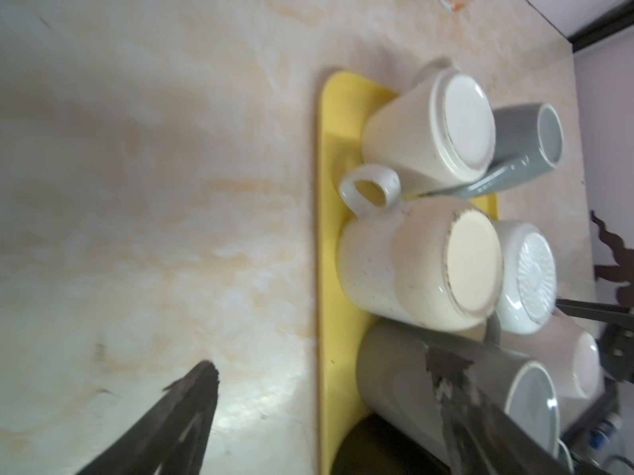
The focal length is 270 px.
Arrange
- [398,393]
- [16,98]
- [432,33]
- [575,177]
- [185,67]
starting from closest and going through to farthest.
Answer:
[16,98] → [185,67] → [398,393] → [432,33] → [575,177]

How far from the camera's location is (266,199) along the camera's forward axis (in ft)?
0.67

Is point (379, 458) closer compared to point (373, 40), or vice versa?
point (379, 458)

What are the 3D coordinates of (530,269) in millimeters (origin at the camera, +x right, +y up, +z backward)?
(177, -25, -218)

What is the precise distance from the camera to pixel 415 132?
20.0cm

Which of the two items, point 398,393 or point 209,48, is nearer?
point 209,48

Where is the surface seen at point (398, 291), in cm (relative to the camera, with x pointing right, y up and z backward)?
(5.5, -3.3, -17.8)

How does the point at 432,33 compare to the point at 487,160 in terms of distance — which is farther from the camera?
the point at 432,33

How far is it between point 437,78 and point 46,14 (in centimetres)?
24.4

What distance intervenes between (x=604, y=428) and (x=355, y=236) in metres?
0.67

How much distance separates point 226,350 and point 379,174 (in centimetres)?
15.9

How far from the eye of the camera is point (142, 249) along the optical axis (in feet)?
0.54

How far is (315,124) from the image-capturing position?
0.23 metres

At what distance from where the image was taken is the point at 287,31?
0.709ft

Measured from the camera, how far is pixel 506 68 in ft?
1.32

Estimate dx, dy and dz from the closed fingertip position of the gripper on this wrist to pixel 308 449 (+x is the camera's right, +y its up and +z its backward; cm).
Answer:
(-0.8, -10.7, -11.8)

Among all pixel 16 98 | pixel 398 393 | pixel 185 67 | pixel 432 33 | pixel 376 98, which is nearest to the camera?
pixel 16 98

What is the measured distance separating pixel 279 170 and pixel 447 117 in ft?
0.43

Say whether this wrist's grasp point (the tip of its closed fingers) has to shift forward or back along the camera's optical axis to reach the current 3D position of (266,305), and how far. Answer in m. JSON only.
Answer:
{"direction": "forward", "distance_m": 0.105}

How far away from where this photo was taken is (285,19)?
216 mm

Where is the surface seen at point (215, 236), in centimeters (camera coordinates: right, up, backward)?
(-6.9, 0.1, -18.4)

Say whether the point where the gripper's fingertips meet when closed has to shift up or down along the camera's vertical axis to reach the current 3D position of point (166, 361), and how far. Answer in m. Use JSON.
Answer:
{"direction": "down", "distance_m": 0.024}

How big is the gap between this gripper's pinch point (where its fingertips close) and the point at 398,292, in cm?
10.0

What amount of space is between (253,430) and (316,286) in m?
0.10

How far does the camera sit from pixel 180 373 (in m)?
0.17

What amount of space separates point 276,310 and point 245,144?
0.391ft

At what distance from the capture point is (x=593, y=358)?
0.811 ft
